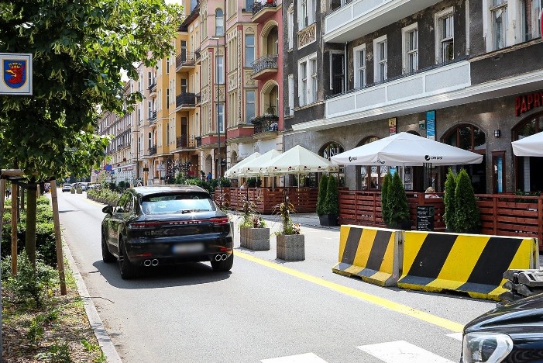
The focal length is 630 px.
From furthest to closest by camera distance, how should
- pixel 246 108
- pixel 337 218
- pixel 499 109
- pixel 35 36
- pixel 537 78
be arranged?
pixel 246 108, pixel 337 218, pixel 499 109, pixel 537 78, pixel 35 36

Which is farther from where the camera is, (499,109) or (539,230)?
(499,109)

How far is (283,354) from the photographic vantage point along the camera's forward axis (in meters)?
6.15

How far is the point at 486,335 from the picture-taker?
3277 mm

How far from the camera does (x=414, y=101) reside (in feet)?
69.9

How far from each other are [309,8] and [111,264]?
20780 millimetres

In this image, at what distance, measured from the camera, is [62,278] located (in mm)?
8794

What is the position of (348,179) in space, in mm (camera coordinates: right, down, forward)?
(3533, -91, 28924)

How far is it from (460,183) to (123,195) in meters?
8.34

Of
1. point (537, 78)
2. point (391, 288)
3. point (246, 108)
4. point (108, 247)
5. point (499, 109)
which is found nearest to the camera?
point (391, 288)

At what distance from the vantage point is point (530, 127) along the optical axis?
17719mm

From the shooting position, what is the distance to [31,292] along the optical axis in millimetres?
7920

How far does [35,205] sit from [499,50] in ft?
42.1

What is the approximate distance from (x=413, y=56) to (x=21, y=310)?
63.3 feet

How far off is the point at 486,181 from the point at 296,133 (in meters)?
15.4

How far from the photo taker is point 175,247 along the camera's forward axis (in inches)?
416

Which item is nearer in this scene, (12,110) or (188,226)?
(12,110)

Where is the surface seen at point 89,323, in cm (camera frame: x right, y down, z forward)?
(-207, 161, 723)

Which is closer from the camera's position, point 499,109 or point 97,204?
point 499,109

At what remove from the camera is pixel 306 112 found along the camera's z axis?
30.9 metres

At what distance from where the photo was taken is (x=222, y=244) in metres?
10.9

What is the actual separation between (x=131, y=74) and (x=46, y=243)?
18.0 ft

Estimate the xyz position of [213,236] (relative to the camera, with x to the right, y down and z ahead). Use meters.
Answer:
(-1.00, 0.95, 10.83)
